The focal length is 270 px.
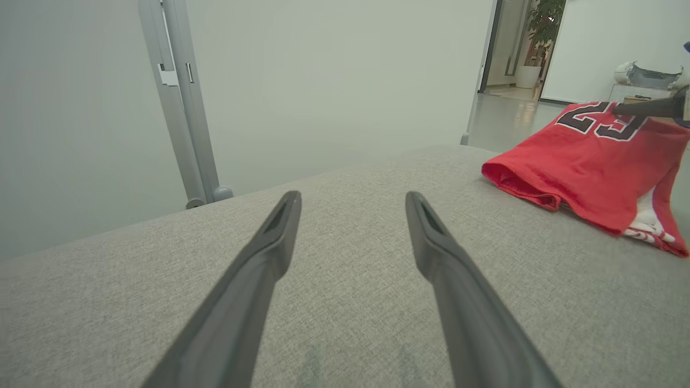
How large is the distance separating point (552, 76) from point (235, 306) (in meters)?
4.25

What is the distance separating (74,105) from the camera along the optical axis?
40.2cm

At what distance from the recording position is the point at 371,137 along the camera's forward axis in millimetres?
820

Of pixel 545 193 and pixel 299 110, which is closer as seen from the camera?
pixel 545 193

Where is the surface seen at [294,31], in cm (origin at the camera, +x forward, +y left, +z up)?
(57.4, 11.0, 34.2)

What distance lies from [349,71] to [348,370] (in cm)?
68.3

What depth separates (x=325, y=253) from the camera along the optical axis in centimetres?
21.1

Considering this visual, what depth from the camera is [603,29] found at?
2587mm

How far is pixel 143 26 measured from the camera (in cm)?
41.9

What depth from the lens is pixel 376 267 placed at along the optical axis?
0.648 feet

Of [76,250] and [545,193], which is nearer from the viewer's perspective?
[76,250]

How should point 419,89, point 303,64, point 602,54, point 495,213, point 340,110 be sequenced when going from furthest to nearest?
point 602,54 > point 419,89 > point 340,110 > point 303,64 > point 495,213

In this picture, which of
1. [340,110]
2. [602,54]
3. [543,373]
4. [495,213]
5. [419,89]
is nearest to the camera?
[543,373]

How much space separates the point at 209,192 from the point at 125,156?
0.17 metres

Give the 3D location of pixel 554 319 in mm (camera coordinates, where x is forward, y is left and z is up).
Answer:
(162, -134, -85)

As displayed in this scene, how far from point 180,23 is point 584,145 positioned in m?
0.65

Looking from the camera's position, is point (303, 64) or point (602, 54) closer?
point (303, 64)

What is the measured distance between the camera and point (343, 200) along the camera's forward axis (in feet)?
0.97

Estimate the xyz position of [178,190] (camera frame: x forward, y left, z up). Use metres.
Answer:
(0.543, 0.346, -0.009)

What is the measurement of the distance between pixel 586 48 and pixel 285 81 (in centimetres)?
375.8

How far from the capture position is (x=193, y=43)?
1.570ft

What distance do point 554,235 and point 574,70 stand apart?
12.688 ft

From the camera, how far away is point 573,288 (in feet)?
0.61
